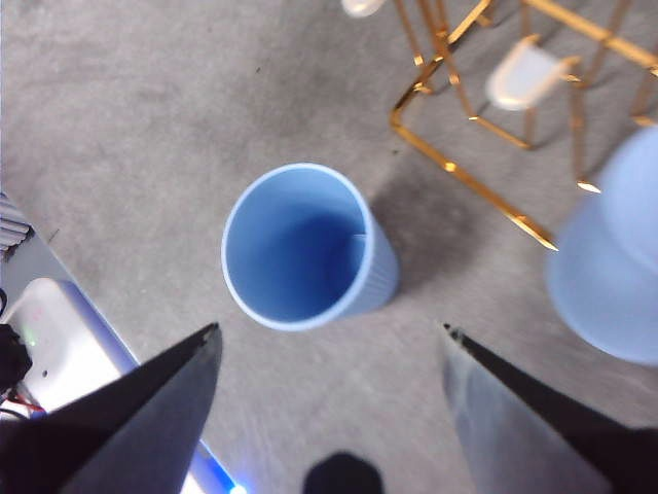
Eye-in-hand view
The displacement from the fingertips to the upturned cup at (617, 268) in the end-effector frame is 10 cm to the right, 1 cm up and 3 cm forward.
Measured from the fingertips, the upright cup at (303, 248) is 17 cm away.
